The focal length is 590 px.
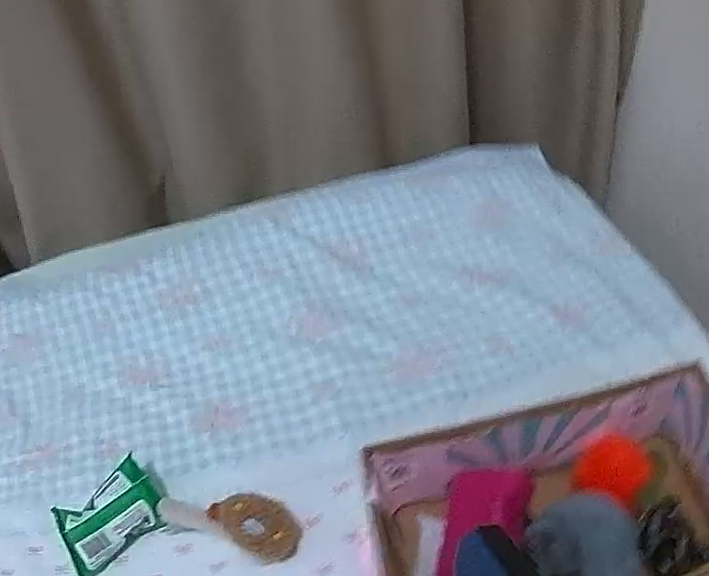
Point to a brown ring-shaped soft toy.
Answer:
[253,526]

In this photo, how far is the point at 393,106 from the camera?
0.82 metres

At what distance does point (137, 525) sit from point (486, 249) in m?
0.47

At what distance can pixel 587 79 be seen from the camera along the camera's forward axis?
822 millimetres

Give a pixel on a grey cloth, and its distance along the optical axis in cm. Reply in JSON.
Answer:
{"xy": [589, 539], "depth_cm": 35.9}

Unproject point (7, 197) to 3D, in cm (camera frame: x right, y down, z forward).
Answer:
(-49.2, -14.7, 74.2)

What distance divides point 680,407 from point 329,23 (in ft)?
1.91

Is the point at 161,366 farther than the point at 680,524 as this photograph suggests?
Yes

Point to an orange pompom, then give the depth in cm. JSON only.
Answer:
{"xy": [610, 464], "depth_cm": 41.1}

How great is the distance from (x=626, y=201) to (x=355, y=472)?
26.06 inches

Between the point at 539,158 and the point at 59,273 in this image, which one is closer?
the point at 59,273

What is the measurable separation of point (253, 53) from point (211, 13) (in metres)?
0.08

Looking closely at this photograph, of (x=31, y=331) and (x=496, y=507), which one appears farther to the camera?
(x=31, y=331)

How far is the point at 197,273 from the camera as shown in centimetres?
64.4

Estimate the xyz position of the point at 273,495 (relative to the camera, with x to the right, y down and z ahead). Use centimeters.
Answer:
(-6.4, 17.5, 47.3)

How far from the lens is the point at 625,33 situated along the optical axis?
2.375ft

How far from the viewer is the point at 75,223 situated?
765 mm

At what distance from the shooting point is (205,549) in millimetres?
440

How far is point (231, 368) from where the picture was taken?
574mm

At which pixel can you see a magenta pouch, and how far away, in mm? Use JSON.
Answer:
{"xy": [484, 500], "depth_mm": 397}

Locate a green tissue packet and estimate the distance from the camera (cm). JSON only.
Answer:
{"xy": [106, 519], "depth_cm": 43.0}

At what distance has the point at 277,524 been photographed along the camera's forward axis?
42.8cm
